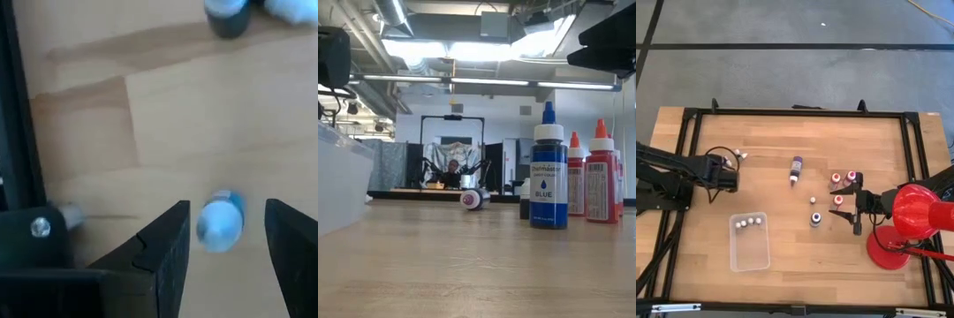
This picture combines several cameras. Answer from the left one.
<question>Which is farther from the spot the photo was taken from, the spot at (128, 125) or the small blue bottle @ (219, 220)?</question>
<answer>spot at (128, 125)</answer>
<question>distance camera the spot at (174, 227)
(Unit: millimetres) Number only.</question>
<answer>79</answer>
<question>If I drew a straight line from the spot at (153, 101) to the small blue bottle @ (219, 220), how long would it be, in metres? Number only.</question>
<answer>0.07</answer>
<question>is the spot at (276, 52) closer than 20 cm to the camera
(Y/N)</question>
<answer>Y</answer>
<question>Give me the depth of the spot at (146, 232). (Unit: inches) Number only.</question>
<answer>3</answer>
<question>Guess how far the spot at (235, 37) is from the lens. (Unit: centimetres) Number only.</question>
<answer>13</answer>
